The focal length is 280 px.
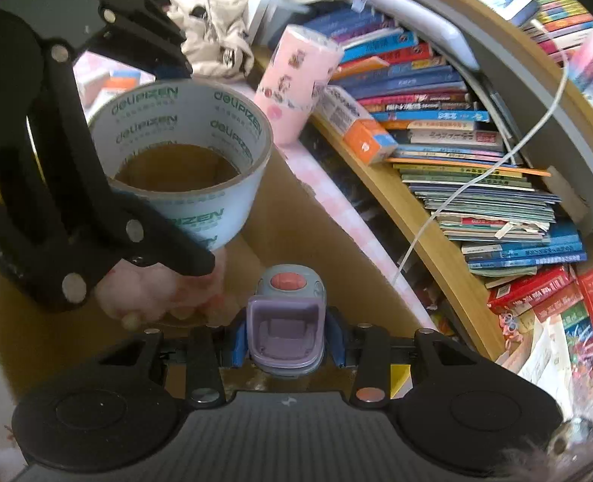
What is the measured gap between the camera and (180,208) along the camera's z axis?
8.9 cm

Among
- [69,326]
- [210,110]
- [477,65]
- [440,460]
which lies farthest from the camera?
[477,65]

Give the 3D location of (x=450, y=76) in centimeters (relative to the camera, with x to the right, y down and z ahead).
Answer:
(21.6, -22.8, 30.0)

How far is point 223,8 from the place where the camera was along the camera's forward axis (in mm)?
371

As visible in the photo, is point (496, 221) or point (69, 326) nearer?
point (69, 326)

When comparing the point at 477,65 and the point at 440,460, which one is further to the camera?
the point at 477,65

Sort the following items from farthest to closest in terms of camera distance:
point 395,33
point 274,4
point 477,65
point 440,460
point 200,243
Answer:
point 274,4
point 395,33
point 477,65
point 200,243
point 440,460

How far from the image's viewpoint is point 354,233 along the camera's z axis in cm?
36.8

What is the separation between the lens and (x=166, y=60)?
4.27 inches

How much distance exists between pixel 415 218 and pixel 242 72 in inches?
15.13

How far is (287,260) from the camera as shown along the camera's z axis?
0.24 metres

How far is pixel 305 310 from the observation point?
4.60 inches

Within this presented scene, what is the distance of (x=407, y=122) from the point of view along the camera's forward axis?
37.7 cm

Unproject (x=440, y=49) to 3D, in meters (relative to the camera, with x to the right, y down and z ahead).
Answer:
(0.205, -0.269, 0.291)

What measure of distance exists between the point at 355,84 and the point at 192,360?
470mm

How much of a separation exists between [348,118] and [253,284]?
28.1 centimetres

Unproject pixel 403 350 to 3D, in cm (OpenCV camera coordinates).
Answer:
(3.5, 3.6, 8.3)

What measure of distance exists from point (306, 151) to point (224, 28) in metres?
0.29

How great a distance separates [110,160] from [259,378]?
192mm

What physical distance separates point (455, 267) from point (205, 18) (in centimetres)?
59.9

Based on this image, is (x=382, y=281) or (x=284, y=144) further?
(x=284, y=144)

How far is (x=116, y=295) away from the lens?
16.8cm

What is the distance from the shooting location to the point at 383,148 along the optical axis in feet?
1.24
